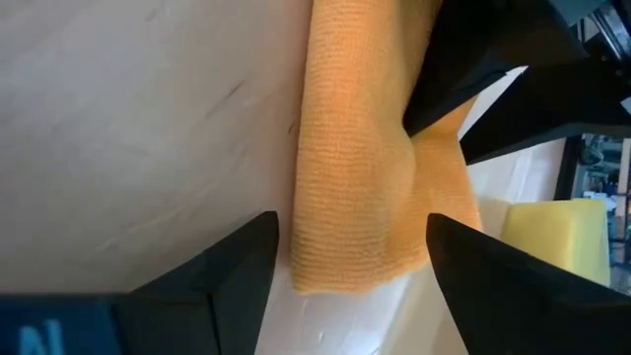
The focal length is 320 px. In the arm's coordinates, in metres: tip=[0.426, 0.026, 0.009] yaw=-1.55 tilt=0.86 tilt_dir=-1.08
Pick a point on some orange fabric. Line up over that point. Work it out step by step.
Orange fabric: pixel (354, 177)
Where the gripper would land: (336, 230)
Gap right in the image ≈ 0.006 m
Gap up in the image ≈ 0.019 m
Image right, in the arm's axes = (cos(yaw), sin(yaw)) = (cos(-1.55), sin(-1.55)) = (0.021, -1.000)
Image up, in the arm's axes = (-sin(yaw), cos(yaw)) = (1.000, 0.021)
Move = gap right * image right + gap up * image up = 0.006 * (0.021, -1.000) + 0.019 * (1.000, 0.021) = (0.019, -0.006) m
Goal = tip + move = (0.426, 0.026) + (0.019, -0.006) = (0.445, 0.020) m
Length of the move = sqrt(0.019^2 + (-0.006)^2) = 0.01992 m
Lined up before moving (within 0.02 m)? 0.01992 < 0.02, so yes
